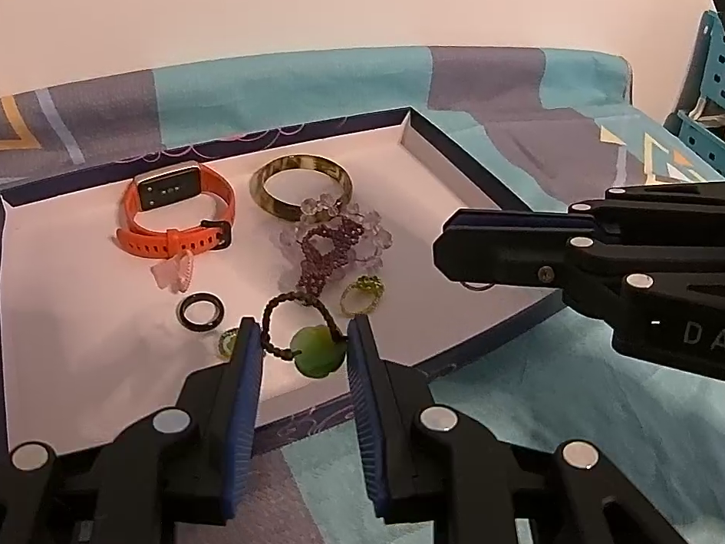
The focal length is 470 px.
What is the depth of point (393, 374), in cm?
9.4
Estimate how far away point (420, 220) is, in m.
0.293
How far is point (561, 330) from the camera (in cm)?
22.8
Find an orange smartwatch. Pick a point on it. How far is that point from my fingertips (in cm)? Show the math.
Where the fingertips would meet: pixel (300, 334), depth ~ 13.1 cm
Orange smartwatch: pixel (183, 182), depth ~ 28.1 cm
Ahead = object depth - fingertip depth = 28.1 - 13.1 = 15.0 cm
Right of the fingertips ~ -7.1 cm
Down from the fingertips ~ -5.2 cm
Total distance = sqrt(ahead**2 + right**2 + down**2) = sqrt(15.0**2 + (-7.1)**2 + (-5.2)**2) = 17.4 cm
